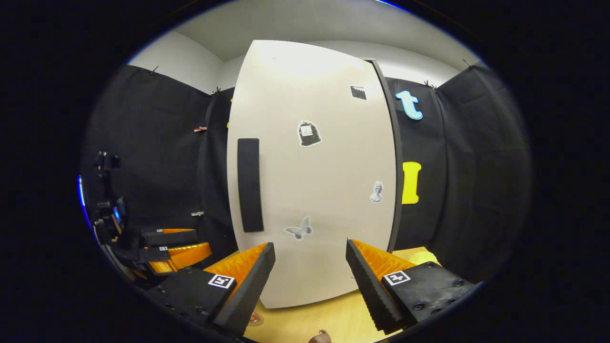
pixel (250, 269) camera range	9.0 centimetres
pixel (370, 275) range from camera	7.5 centimetres
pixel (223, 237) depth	86.7 centimetres
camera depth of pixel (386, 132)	29.9 centimetres
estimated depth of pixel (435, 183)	75.8 centimetres
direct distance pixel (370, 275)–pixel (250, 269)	8.7 centimetres
